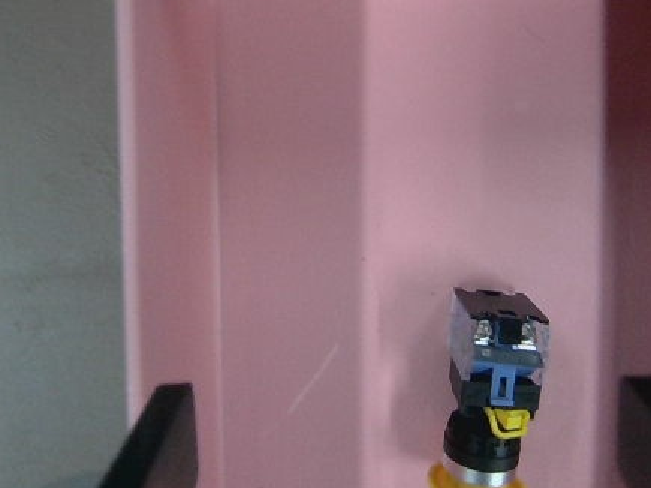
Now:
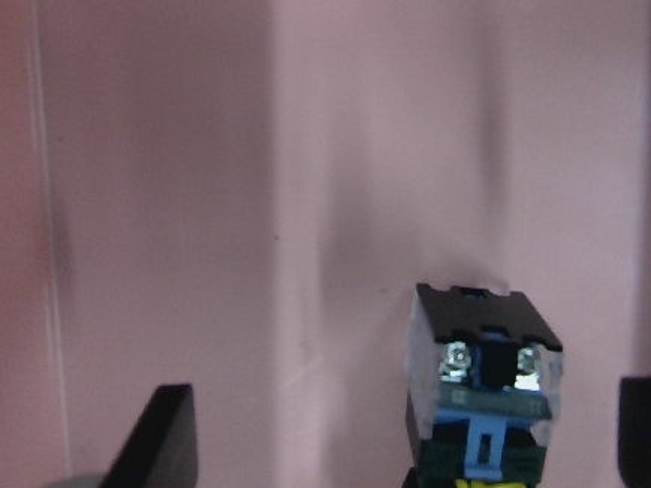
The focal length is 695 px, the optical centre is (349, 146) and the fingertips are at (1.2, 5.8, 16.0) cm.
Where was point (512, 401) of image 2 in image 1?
[519, 356]
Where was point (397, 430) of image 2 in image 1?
[442, 388]
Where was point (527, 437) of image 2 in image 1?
[528, 380]
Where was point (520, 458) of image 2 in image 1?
[524, 393]
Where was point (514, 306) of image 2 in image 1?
[518, 300]
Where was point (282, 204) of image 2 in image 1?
[368, 237]
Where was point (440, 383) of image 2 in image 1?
[474, 345]
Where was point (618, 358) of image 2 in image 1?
[588, 336]
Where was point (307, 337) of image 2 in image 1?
[382, 325]
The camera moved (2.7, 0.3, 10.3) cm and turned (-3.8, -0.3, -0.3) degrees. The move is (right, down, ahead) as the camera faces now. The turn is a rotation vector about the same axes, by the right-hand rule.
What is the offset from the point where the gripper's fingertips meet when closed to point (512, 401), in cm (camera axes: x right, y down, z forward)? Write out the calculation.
Match in image 1: (519, 356)
Lens distortion: small
With the camera's turn undone = (519, 356) rotated by (3.8, 0.3, 0.3) degrees = (519, 308)
Disparity in y = 308 - 401 = -93 px
Pixels from centre = 308 - 146 = 162 px
Depth = (focal length · move down - pixels from centre · move ahead) / disparity = (695 · 0.3 - 162 · 10.3) / (-93) = (208.5 - 1668.6) / (-93) = -1460.1 / (-93) = 15.7 cm
Right of the camera = (x - centre x) · depth / focal length = (512 - 349) · 15.7 / 695 = 3.7 cm
Down from the camera = (y - centre y) · depth / focal length = (401 - 146) · 15.7 / 695 = 5.8 cm
Offset = (right, down, depth) - fingertips = (3.7, 5.8, 15.7) - (1.2, 5.8, 16.0) = (2.5, 0.0, -0.3) cm
Between the fingers? maybe
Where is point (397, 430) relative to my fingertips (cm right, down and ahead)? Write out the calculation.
Match in image 1: (442, 388)
Lens distortion: small
With the camera's turn undone = (442, 388) rotated by (3.8, 0.3, 0.3) degrees = (443, 338)
Disparity in y = 338 - 430 = -92 px
Pixels from centre = 338 - 146 = 192 px
Depth = (focal length · move down - pixels from centre · move ahead) / disparity = (695 · 0.3 - 192 · 10.3) / (-92) = (208.5 - 1977.6) / (-92) = -1769.1 / (-92) = 19.2 cm
Right of the camera = (x - centre x) · depth / focal length = (397 - 349) · 19.2 / 695 = 1.3 cm
Down from the camera = (y - centre y) · depth / focal length = (430 - 146) · 19.2 / 695 = 7.8 cm
Offset = (right, down, depth) - fingertips = (1.3, 7.8, 19.2) - (1.2, 5.8, 16.0) = (0.1, 2.0, 3.2) cm
Between the fingers? no
